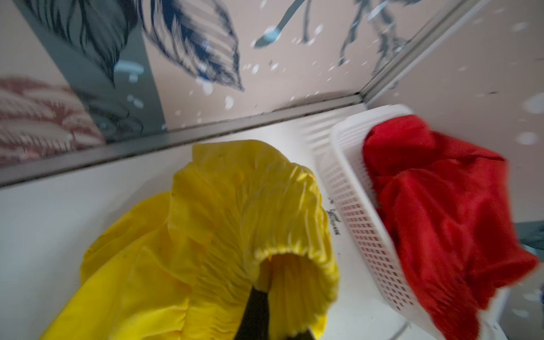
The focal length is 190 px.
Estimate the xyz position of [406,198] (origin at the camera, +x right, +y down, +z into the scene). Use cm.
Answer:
(19.7, 4.4, 27.8)

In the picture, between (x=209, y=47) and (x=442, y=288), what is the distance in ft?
1.338

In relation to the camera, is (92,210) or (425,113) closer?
(92,210)

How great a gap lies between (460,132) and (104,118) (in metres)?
0.703

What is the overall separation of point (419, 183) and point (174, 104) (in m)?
0.409

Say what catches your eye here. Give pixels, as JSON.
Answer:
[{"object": "waistband", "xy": [282, 253]}]

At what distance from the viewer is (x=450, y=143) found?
375 mm

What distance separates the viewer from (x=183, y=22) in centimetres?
22.0

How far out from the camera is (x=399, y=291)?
29.9 centimetres

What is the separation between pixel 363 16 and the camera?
13.27 inches

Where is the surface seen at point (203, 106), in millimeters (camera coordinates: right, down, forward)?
(-121, -99, 343)

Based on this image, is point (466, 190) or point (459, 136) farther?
point (459, 136)

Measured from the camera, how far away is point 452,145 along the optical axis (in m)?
0.371

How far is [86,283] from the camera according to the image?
6.82 inches

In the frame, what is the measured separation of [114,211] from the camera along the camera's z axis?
0.256 meters

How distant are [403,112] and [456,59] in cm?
16.5

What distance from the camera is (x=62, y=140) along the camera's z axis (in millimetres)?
265

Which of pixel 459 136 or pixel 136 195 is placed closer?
pixel 136 195
